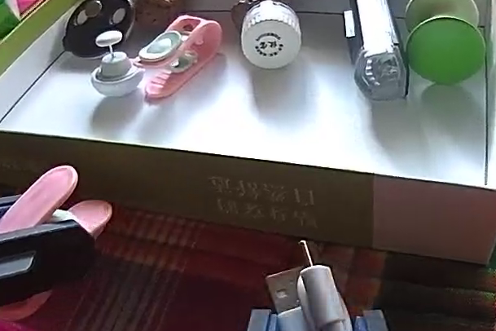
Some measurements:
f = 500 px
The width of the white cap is 26 millimetres.
